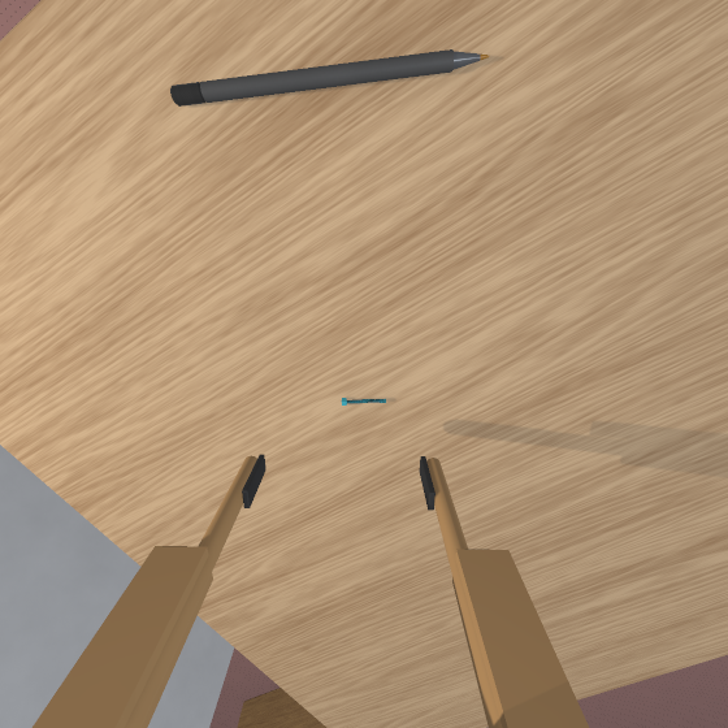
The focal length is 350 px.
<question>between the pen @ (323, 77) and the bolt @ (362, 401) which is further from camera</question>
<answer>The bolt, it's more distant.</answer>
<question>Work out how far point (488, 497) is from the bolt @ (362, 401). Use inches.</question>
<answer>About 4.6 in.</answer>
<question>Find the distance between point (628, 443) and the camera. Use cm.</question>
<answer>Around 23.0 cm.</answer>
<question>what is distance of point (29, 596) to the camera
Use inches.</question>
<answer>Somewhere near 16.6 in.</answer>
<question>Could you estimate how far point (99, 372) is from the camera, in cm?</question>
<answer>Maybe 21.3 cm.</answer>
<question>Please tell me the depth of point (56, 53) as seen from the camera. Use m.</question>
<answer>It's roughly 0.156 m from the lens.</answer>
